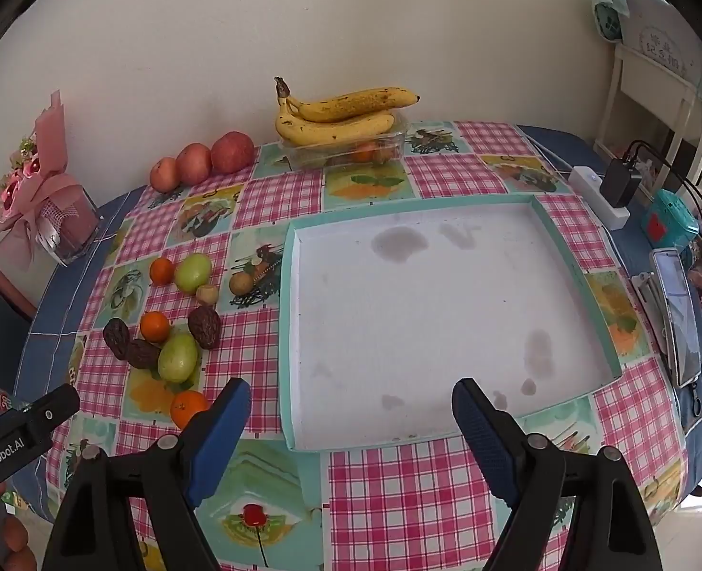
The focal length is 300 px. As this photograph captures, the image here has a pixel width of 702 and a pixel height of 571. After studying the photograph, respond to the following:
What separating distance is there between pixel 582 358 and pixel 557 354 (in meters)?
0.031

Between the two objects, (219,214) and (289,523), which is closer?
(289,523)

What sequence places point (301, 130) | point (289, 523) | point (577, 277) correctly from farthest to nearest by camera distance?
point (301, 130) > point (577, 277) > point (289, 523)

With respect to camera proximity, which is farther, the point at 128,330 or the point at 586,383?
the point at 128,330

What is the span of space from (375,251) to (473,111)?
15.92 inches

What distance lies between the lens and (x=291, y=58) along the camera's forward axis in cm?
38.5

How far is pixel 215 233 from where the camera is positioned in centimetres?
36.5

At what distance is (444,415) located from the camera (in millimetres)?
206

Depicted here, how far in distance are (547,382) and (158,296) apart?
0.445m

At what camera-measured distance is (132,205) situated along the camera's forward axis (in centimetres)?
49.1

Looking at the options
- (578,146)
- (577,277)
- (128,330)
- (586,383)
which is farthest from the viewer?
(578,146)

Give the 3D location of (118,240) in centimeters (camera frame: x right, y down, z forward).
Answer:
(-42.8, -9.0, 41.4)

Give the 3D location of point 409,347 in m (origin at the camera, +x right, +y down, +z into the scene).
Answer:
(0.050, 0.052, 0.242)

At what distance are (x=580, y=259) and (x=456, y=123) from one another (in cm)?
34.3

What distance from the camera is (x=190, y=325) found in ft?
0.852

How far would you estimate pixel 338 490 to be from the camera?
182mm

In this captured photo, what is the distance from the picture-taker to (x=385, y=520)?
16.3 cm

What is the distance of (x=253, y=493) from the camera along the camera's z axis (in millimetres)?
183

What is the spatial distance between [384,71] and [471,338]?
18.10 inches

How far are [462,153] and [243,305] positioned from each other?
39.0 centimetres

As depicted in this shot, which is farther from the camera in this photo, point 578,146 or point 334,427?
point 578,146

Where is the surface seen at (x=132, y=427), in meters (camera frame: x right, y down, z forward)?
(-0.237, 0.148, 0.223)

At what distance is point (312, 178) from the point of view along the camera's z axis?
1.335 ft
